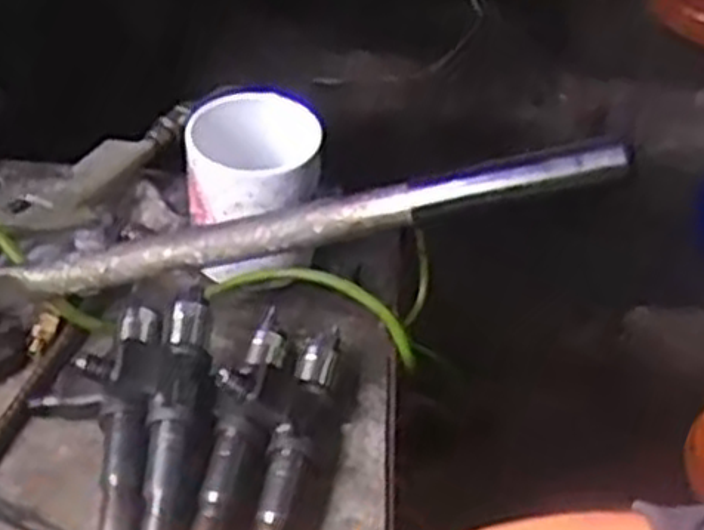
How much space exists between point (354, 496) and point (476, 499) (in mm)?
960

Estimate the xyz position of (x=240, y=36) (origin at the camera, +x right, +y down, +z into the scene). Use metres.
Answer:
(-0.165, -0.334, 1.479)

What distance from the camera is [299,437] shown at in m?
0.524

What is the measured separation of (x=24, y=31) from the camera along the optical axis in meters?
1.504

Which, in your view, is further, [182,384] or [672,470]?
[672,470]

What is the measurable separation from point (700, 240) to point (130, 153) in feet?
3.213

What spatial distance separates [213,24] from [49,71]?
283 mm

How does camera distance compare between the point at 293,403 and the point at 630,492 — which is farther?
the point at 630,492

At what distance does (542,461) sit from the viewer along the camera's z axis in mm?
1473

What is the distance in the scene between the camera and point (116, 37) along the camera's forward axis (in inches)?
59.65

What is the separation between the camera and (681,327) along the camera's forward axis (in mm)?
1441

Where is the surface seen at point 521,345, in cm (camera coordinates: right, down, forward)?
(23.8, 11.5, 141.7)

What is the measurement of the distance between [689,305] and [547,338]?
0.203m

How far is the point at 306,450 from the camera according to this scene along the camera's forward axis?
52.2 centimetres

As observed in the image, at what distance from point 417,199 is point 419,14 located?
1.026 metres

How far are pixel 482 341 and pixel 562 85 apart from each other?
1.415 feet

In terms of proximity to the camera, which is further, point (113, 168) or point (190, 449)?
point (113, 168)

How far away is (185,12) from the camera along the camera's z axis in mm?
1477

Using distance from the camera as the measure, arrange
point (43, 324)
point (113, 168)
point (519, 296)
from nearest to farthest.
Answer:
point (43, 324), point (113, 168), point (519, 296)

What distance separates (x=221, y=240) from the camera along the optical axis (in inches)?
19.50

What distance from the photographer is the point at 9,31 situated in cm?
150.2

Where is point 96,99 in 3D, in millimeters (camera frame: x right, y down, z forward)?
(-407, -262, 1584)

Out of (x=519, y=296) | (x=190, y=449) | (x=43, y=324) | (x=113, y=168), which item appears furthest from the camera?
(x=519, y=296)
